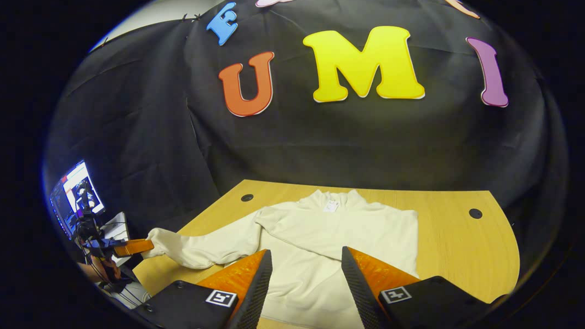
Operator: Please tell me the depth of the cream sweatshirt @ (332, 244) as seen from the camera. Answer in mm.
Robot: 381
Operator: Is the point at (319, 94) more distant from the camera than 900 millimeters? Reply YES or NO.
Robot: NO
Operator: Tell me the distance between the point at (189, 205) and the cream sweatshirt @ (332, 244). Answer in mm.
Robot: 887
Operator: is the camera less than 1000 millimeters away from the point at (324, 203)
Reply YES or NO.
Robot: YES
